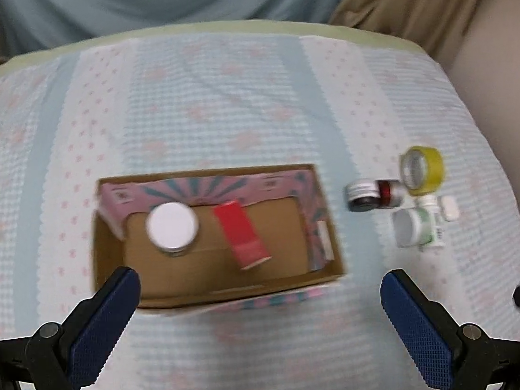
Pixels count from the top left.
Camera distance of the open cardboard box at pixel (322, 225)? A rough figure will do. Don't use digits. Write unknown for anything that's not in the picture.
Thirty-nine centimetres
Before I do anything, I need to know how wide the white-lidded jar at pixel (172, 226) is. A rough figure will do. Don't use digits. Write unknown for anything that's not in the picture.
Eight centimetres
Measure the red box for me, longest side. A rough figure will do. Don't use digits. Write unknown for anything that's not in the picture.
Eleven centimetres
